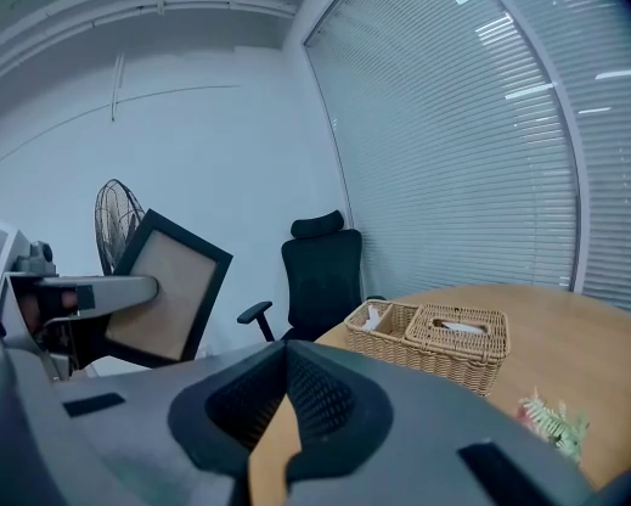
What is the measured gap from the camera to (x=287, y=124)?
3.681ft

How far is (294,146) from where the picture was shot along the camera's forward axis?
3.813 feet

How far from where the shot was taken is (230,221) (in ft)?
3.299

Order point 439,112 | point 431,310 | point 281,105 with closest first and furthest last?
1. point 431,310
2. point 439,112
3. point 281,105

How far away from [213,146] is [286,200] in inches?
22.69

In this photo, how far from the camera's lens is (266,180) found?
109.1cm

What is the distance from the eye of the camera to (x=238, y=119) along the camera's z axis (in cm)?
96.0

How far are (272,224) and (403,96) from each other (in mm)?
969

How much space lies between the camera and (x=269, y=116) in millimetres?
1053

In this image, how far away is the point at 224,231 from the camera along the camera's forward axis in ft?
3.252

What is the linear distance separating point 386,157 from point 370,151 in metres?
0.105

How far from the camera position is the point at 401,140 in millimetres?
698

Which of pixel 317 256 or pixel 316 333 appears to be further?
pixel 317 256

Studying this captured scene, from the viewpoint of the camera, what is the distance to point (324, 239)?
1.109 m

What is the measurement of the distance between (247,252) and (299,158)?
2.426ft

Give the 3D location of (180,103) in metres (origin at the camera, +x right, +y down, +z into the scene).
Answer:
(-0.818, -0.944, 0.760)

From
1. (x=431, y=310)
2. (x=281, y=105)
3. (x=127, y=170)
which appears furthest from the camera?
(x=281, y=105)

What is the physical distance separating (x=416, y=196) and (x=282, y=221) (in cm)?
78.2

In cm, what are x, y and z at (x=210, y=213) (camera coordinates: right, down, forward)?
(-60.4, -23.0, 94.3)

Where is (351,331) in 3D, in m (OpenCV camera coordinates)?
(0.078, 0.163, 0.367)

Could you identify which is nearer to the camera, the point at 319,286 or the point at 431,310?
the point at 431,310

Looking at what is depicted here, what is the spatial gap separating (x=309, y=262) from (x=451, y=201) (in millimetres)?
780
